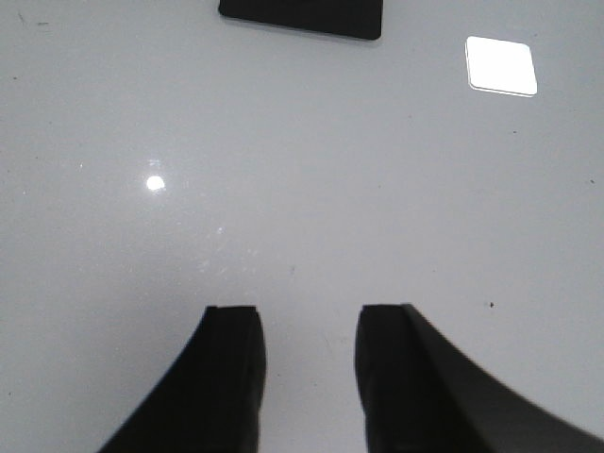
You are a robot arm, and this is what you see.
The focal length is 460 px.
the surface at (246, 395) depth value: 8.5 cm
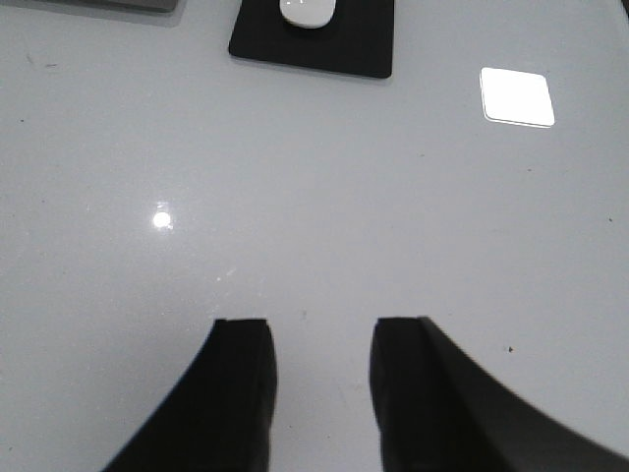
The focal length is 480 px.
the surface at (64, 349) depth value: 32.1 cm
